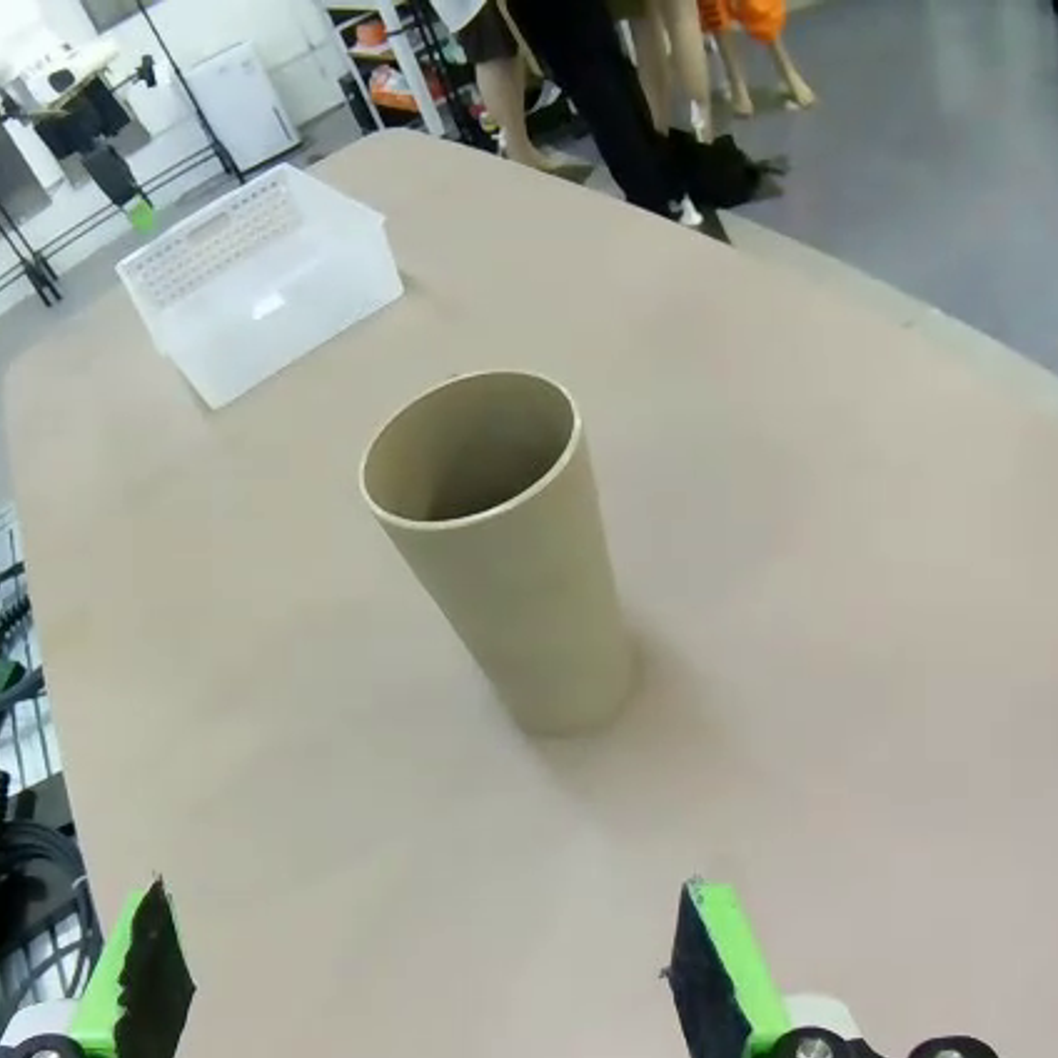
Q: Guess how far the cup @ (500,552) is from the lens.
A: The camera is 314 millimeters from the cup @ (500,552).
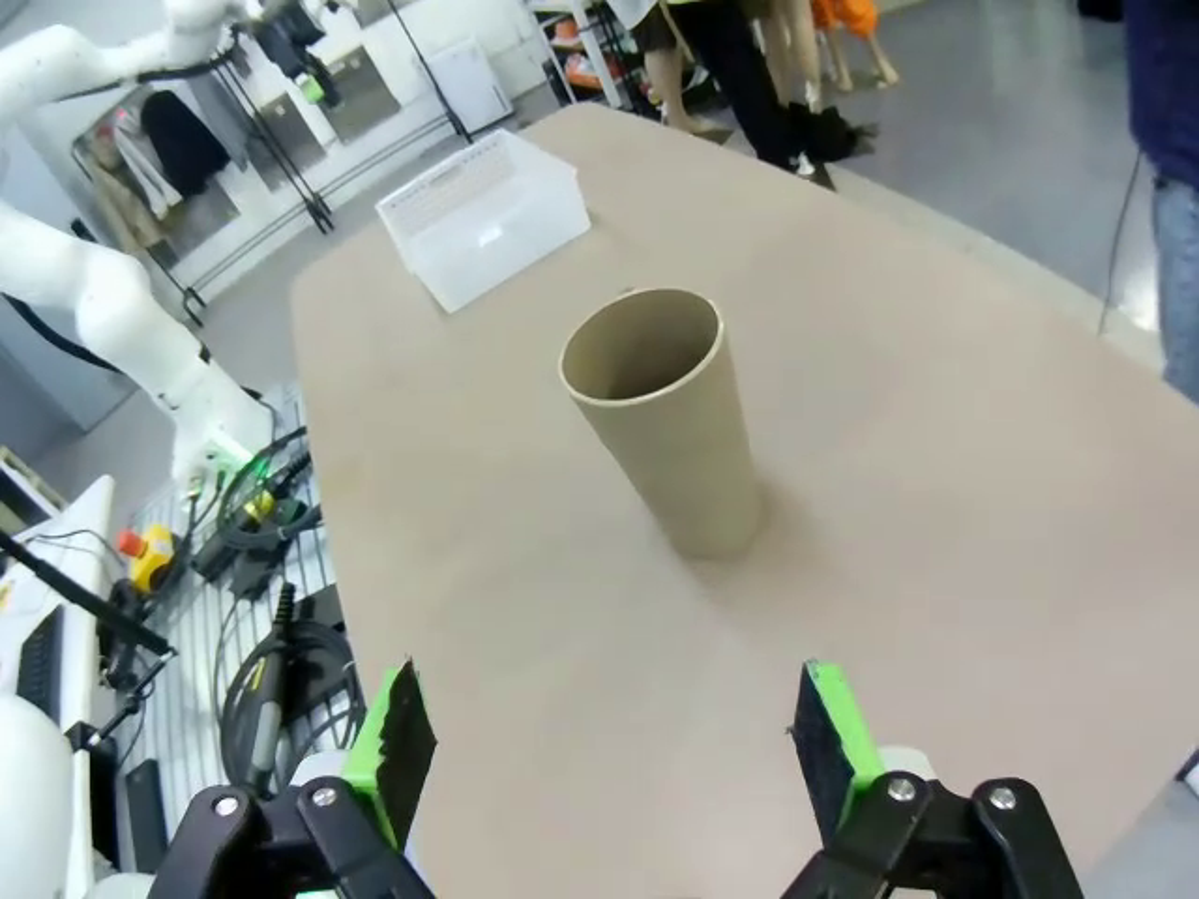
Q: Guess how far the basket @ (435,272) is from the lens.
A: The camera is 678 millimeters from the basket @ (435,272).
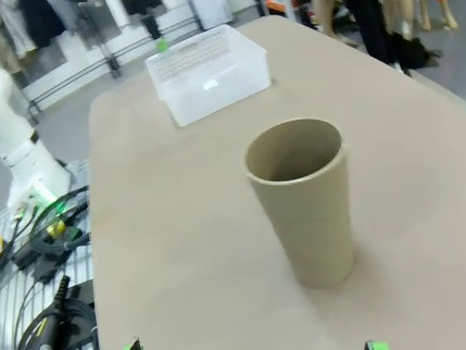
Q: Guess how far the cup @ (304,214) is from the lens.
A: The camera is 313 millimeters from the cup @ (304,214).
